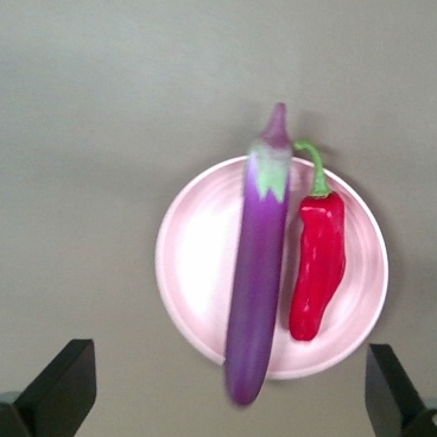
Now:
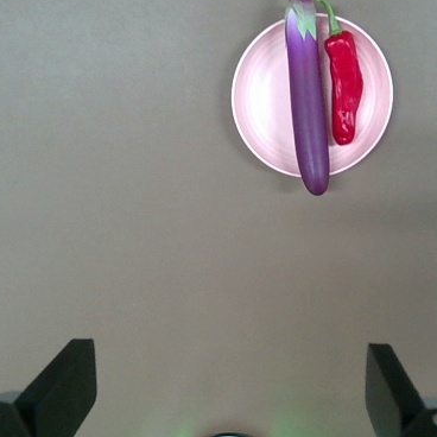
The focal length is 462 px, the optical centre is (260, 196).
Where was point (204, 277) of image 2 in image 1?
[93, 435]
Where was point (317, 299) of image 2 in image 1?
out of view
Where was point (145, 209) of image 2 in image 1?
[40, 332]
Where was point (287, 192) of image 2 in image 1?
[218, 369]
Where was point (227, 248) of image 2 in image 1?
[128, 411]
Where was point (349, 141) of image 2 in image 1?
[309, 340]
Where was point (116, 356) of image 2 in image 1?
out of view
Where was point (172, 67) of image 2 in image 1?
[107, 171]
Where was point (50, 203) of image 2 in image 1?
out of view
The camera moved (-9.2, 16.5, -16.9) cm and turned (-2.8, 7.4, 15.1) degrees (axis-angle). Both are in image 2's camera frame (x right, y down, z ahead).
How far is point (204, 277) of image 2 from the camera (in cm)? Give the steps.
Same point in image 1: (93, 435)
Lens distortion: small
With the camera's turn undone = (93, 435) rotated by (2.8, -7.4, -15.1) degrees = (97, 461)
Parallax in y = 461 - 277 = 184 px
Pixels from centre = 461 - 196 = 265 px
Depth = (focal length * move down - pixels from centre * move ahead) / parallax = (462 * 16.5 - 265 * (-16.9)) / 184 = (7623 - (-4478.5)) / 184 = 12101.5 / 184 = 65.8 cm
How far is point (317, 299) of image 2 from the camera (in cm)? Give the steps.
Same point in image 1: out of view, so can't triangulate
Depth: about 65.8 cm
